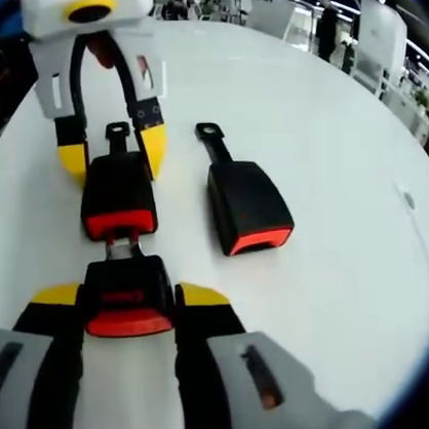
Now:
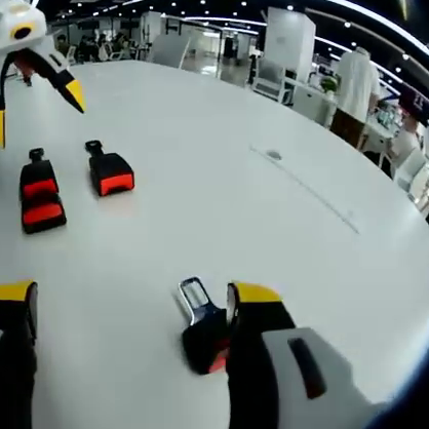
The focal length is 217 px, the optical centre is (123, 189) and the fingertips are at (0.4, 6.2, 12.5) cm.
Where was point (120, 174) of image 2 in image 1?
[272, 228]
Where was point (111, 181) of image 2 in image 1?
[254, 237]
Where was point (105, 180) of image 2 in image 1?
[245, 235]
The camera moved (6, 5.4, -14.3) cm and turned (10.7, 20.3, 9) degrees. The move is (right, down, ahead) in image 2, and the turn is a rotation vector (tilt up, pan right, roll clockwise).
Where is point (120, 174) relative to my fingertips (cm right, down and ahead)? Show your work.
In image 1: (272, 228)
Lens distortion: large, but it mostly cancels out here
Corrected for the turn = (272, 228) rotated by (-10.7, -20.3, -9) degrees = (188, 246)
Disparity in y = 246 - 174 = 72 px
Pixels from centre = 246 - 189 = 57 px
Depth = (focal length · move down - pixels from centre · move ahead) / disparity = (217 · 5.4 - 57 · (-14.3)) / 72 = (1171.8 - (-815.1)) / 72 = 1986.9 / 72 = 27.6 cm
Right of the camera = (x - centre x) · depth / focal length = (120 - 123) · 27.6 / 217 = -0.4 cm
Down from the camera = (y - centre y) · depth / focal length = (174 - 189) · 27.6 / 217 = -1.9 cm
Offset = (right, down, depth) - fingertips = (-0.4, -1.9, 27.6) - (0.4, 6.2, 12.5) = (-0.8, -8.1, 15.1) cm
Would closing now pinch that exact spot? no
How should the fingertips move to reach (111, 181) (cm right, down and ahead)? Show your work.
In image 1: (254, 237)
Lens distortion: large, but it mostly cancels out here
Corrected for the turn = (254, 237) rotated by (-10.7, -20.3, -9) degrees = (176, 258)
Disparity in y = 258 - 181 = 77 px
Pixels from centre = 258 - 189 = 69 px
Depth = (focal length · move down - pixels from centre · move ahead) / disparity = (217 · 5.4 - 69 · (-14.3)) / 77 = (1171.8 - (-986.7)) / 77 = 2158.5 / 77 = 28.0 cm
Right of the camera = (x - centre x) · depth / focal length = (111 - 123) · 28.0 / 217 = -1.5 cm
Down from the camera = (y - centre y) · depth / focal length = (181 - 189) · 28.0 / 217 = -1.0 cm
Offset = (right, down, depth) - fingertips = (-1.5, -1.0, 28.0) - (0.4, 6.2, 12.5) = (-1.9, -7.2, 15.5) cm
Would closing now pinch that exact spot? no
